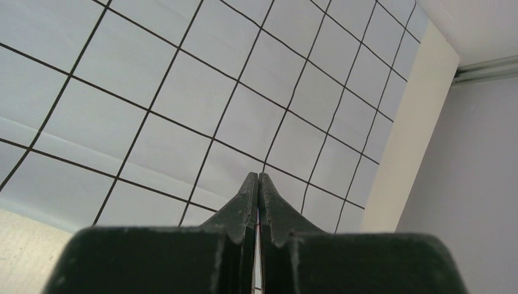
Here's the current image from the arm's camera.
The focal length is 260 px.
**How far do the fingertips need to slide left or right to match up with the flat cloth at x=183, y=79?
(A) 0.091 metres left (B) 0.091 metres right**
(A)

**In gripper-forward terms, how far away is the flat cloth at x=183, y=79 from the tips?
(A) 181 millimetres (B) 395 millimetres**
(A)

